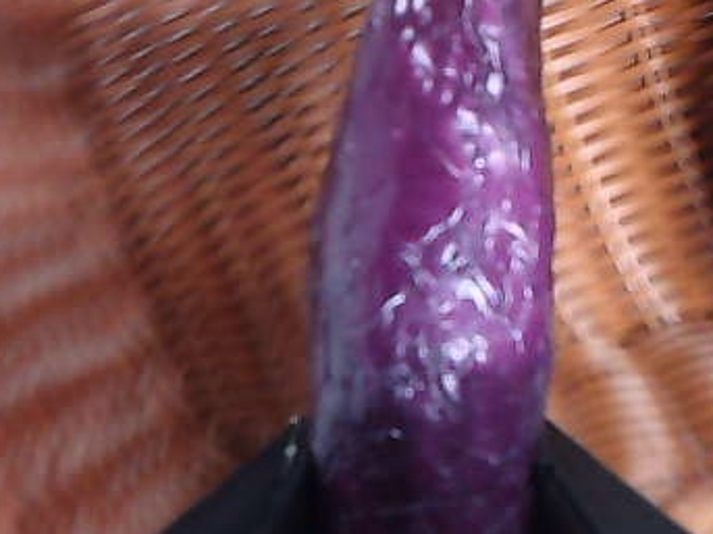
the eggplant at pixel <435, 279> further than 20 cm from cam No
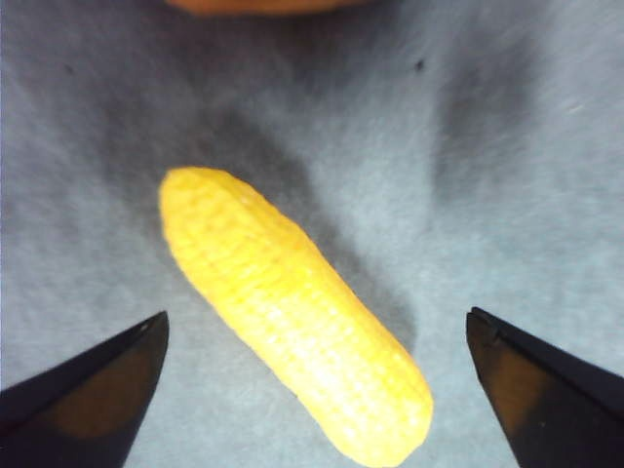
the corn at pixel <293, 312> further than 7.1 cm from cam Yes
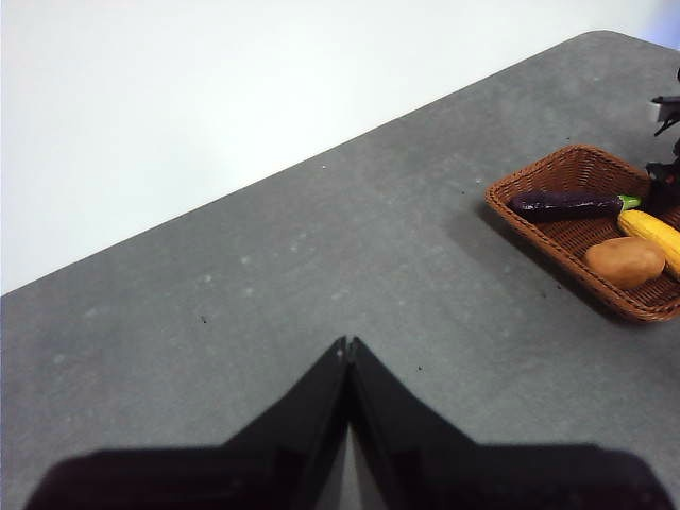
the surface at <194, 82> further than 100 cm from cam No
